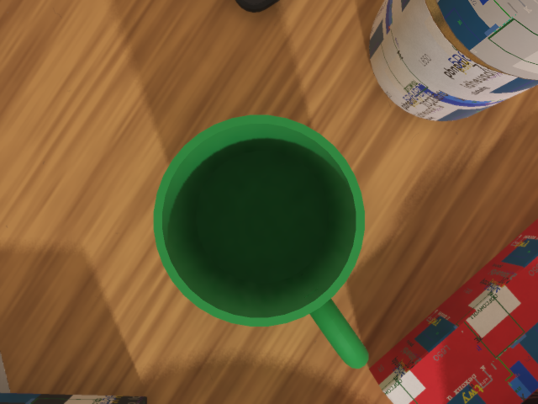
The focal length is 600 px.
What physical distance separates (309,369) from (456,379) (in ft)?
0.242

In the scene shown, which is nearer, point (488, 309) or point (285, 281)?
point (488, 309)

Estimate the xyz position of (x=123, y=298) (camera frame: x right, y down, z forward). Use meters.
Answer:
(-0.074, 0.049, 0.305)

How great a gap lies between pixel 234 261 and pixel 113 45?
12.6 centimetres

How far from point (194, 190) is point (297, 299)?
0.256 ft

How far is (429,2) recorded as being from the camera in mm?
199

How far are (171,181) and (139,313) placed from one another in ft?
0.397

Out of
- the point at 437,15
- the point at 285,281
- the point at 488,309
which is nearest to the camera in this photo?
the point at 437,15

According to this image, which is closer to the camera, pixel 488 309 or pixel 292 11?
pixel 488 309

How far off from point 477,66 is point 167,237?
0.400 feet

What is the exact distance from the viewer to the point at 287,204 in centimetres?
30.1

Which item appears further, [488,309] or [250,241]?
[250,241]

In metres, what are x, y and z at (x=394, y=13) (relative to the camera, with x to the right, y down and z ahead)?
(0.051, -0.075, 0.241)

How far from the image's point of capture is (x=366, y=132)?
0.306 m

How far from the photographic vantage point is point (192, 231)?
0.917 ft

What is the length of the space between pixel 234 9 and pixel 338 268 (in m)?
0.158

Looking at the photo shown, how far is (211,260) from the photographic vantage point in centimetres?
29.8

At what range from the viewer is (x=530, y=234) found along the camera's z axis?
0.963ft

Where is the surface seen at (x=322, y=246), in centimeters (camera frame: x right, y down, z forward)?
(2.7, 2.2, 29.8)

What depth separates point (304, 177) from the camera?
0.301 metres

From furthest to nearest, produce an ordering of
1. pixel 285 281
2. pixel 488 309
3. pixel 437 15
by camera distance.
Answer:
1. pixel 285 281
2. pixel 488 309
3. pixel 437 15

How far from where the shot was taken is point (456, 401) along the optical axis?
0.871ft

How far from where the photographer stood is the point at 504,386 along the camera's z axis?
0.871ft
